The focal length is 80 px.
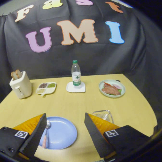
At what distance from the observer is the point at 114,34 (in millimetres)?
612

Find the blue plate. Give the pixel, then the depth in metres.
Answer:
(61, 133), 0.260 metres

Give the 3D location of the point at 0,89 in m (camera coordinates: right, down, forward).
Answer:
(-1.048, 0.109, 0.617)

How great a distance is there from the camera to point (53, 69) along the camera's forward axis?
0.796 meters

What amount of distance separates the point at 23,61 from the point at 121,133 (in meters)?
1.012

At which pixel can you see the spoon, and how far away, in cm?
[45,138], 22.4 cm

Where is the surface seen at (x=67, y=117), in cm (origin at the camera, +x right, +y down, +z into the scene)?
(-6.2, 20.9, 35.9)

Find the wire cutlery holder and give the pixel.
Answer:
(103, 115)

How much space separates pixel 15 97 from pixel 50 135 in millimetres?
488

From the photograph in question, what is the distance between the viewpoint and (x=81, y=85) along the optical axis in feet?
1.984

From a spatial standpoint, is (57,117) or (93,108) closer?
(57,117)

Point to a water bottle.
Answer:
(76, 73)

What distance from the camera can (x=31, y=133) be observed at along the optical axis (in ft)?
0.196

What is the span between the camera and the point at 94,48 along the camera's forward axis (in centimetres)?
70.2

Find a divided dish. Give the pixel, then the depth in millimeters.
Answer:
[46,88], 573 millimeters

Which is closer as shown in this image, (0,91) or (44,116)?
(44,116)

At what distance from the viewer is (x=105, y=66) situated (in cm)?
80.6

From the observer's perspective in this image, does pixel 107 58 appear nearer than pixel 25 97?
No

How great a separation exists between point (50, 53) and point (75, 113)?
0.665 m

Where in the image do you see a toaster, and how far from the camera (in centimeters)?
[21,85], 42.9 centimeters

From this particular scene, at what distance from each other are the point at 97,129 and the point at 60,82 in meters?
0.643

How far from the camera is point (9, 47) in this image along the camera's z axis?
1.891 feet

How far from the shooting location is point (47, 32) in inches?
22.60
